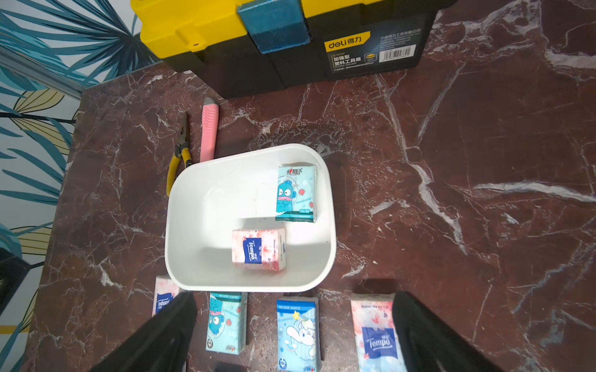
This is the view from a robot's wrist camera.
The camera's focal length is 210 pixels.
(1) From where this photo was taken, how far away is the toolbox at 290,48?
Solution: 10.7 inches
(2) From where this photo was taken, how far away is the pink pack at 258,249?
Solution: 11.4 inches
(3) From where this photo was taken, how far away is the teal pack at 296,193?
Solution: 11.3 inches
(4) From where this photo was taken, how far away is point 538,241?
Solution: 8.8 inches
